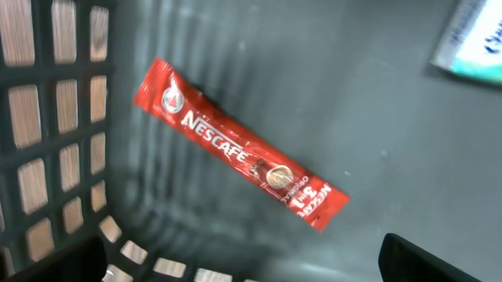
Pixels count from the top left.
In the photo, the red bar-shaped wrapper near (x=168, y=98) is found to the left of the gripper.
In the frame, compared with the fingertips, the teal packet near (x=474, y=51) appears higher.
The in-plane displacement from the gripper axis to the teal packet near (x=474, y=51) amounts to 0.111 m right and 0.058 m up.
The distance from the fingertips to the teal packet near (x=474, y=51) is 0.142 m.
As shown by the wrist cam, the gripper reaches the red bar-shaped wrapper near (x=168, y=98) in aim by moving up.
